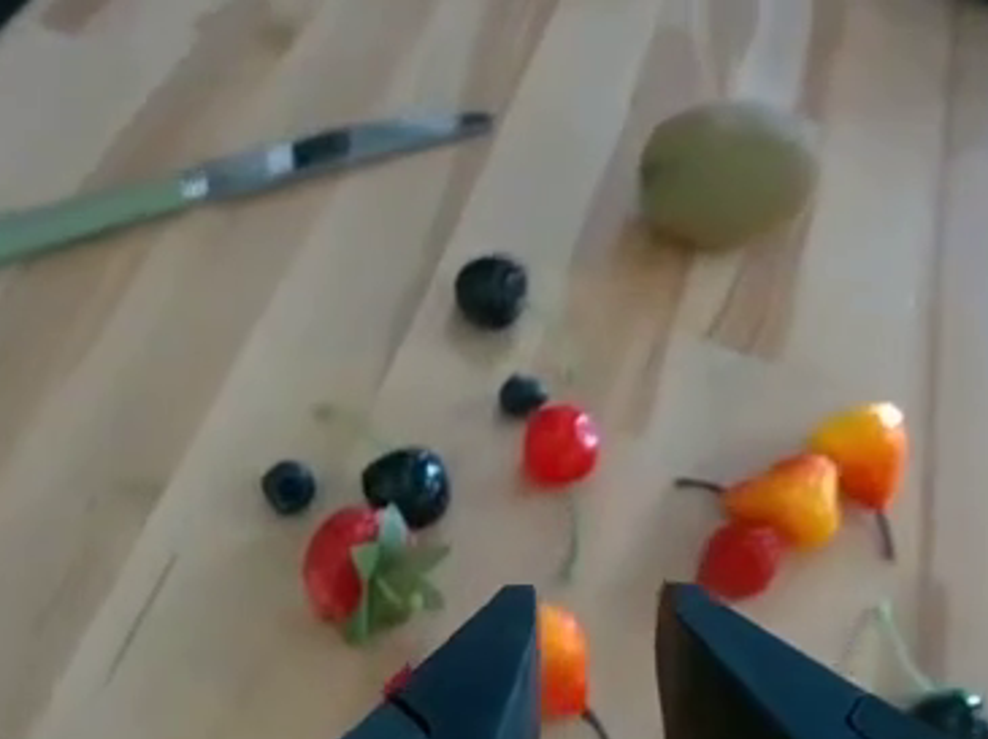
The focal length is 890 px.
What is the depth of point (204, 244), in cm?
29.8
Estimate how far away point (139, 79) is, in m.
0.327
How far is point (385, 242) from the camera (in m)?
0.313
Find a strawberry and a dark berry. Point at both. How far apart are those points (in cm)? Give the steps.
Strawberry: pixel (369, 564), depth: about 22.6 cm
Dark berry: pixel (491, 288), depth: about 29.0 cm
Gap across the image: about 8.9 cm
Depth gap = 29.0 - 22.6 = 6.4 cm
Total distance = sqrt(gap across the image^2 + depth gap^2) = sqrt(8.9^2 + 6.4^2) = 11.0 cm
